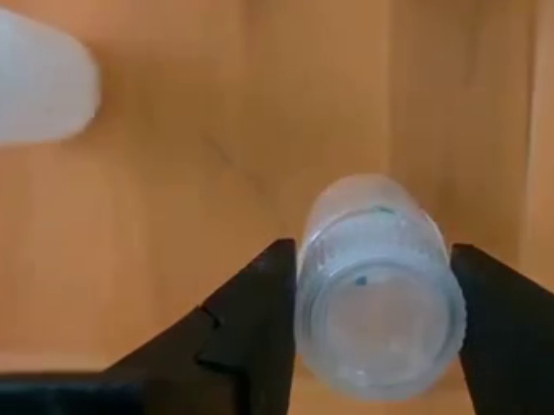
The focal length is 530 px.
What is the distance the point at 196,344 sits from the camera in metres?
0.069

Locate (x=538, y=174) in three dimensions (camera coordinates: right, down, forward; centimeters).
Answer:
(8.2, -1.0, 15.7)

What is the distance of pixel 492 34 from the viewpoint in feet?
0.502

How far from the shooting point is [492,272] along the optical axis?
0.285 feet

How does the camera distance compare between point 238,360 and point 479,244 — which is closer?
point 238,360

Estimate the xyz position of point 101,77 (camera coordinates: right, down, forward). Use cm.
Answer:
(-5.4, -4.1, 16.7)

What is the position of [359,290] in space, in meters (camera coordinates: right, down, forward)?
(0.015, 0.014, 0.092)

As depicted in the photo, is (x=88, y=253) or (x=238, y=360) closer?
(x=238, y=360)

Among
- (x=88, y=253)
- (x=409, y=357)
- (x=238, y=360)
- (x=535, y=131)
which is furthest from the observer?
(x=88, y=253)

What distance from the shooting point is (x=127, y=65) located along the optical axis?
6.55 inches

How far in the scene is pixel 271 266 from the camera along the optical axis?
9.5 centimetres

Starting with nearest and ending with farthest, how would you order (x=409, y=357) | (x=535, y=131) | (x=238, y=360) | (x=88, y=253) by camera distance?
(x=238, y=360)
(x=409, y=357)
(x=535, y=131)
(x=88, y=253)

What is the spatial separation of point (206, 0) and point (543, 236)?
5.05 inches

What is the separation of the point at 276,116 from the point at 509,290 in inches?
3.96

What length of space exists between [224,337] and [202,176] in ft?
0.338

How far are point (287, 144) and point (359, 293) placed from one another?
3.18 inches

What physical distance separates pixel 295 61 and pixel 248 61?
0.015 metres

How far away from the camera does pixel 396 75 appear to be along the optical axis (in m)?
0.158

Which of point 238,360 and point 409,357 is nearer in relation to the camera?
point 238,360

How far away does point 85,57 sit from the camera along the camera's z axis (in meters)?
0.161

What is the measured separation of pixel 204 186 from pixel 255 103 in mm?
30

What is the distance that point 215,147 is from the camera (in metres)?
0.167

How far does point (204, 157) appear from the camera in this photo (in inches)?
6.59
